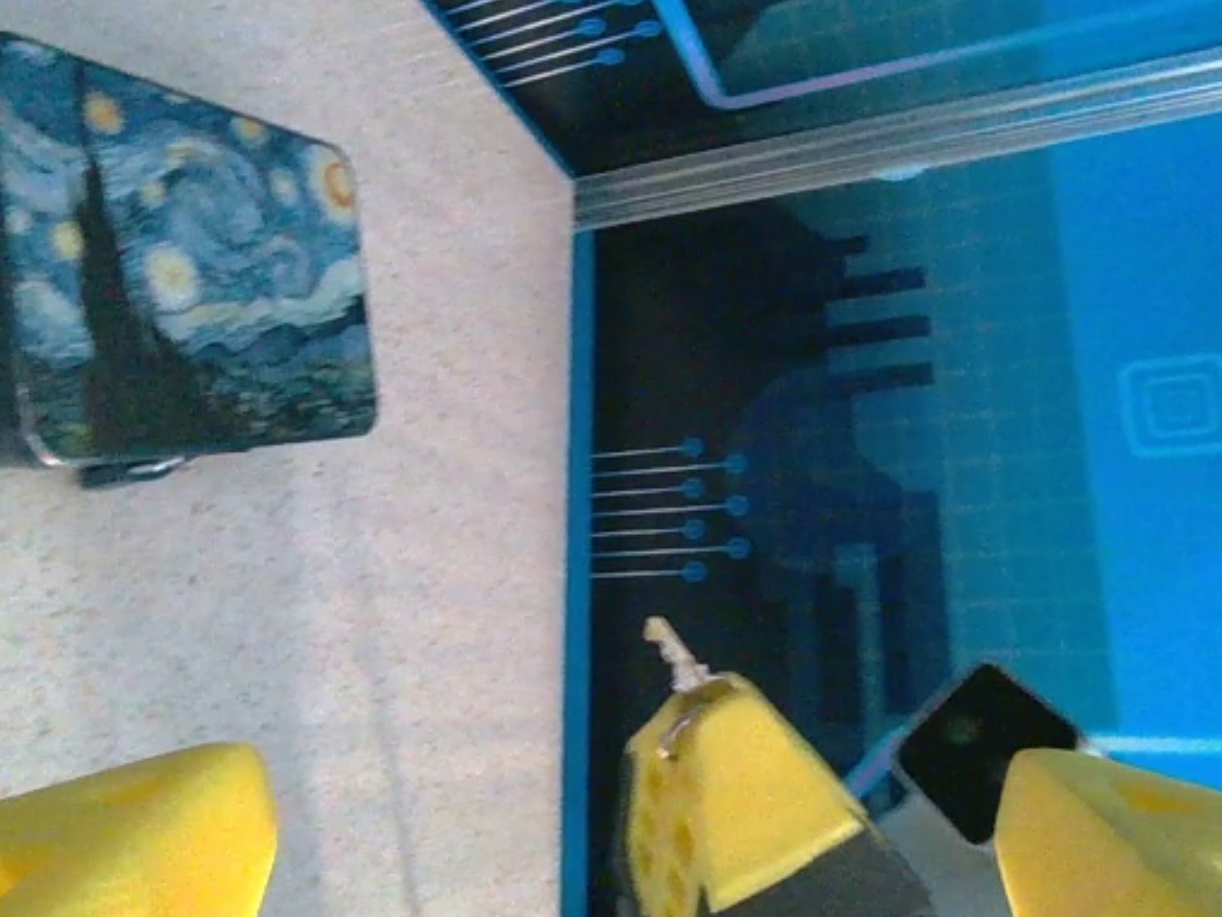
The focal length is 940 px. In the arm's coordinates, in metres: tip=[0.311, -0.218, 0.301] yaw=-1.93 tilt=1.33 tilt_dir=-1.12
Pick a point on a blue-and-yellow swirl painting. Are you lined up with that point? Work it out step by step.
Blue-and-yellow swirl painting: at (176, 261)
Spot straight below the gripper: left of the image
Gap right in the image ≈ 0.123 m
Gap up in the image ≈ 0.165 m
Image right, in the arm's axes = (cos(yaw), sin(yaw)) = (cos(-1.93), sin(-1.93)) = (-0.352, -0.936)
Image up, in the arm's axes = (-sin(yaw), cos(yaw)) = (0.936, -0.352)
Move = gap right × image right + gap up × image up = 0.123 × (-0.352, -0.936) + 0.165 × (0.936, -0.352) = (0.111, -0.173) m
Goal = tip + move = (0.311, -0.218) + (0.111, -0.173) = (0.422, -0.391) m
Length of the move = √(0.111² + (-0.173)²) = 0.206 m
Lined up (within 0.02 m)? 0.206 ≥ 0.02, so no
